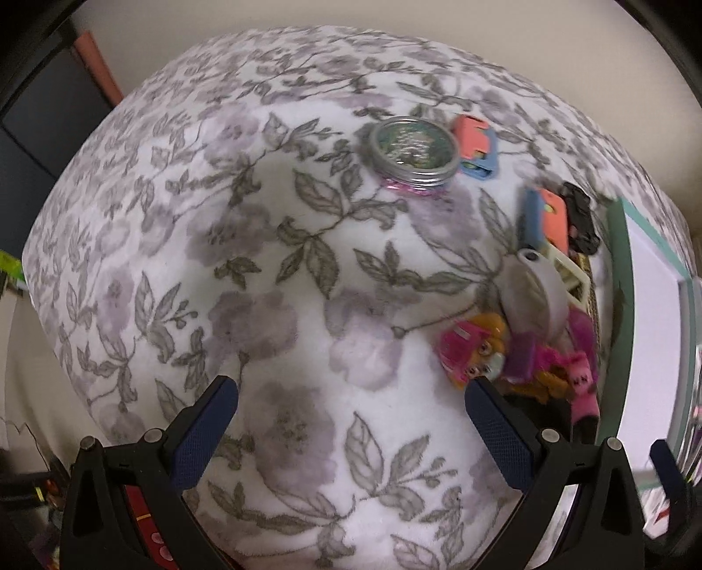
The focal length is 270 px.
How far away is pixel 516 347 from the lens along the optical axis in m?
0.126

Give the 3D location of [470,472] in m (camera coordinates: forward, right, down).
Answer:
(0.137, 0.079, 0.112)

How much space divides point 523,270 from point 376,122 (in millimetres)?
199

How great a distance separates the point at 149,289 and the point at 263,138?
17.3cm

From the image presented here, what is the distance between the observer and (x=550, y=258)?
5.94 inches

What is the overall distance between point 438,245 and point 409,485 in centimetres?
16.4

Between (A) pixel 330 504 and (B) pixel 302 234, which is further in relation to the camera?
(B) pixel 302 234

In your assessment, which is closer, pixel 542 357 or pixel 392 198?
pixel 542 357

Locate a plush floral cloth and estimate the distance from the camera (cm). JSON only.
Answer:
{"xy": [272, 272], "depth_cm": 17.7}

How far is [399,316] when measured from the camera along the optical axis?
6.66 inches

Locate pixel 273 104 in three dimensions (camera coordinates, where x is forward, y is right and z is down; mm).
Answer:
(241, -88, -228)

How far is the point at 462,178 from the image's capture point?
8.17 inches

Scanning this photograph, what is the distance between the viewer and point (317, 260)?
0.180 m

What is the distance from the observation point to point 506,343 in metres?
0.132

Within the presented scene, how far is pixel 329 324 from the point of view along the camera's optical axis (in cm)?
16.7

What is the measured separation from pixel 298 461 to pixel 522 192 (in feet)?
0.953

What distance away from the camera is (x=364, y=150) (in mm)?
214

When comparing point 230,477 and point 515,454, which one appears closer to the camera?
point 515,454
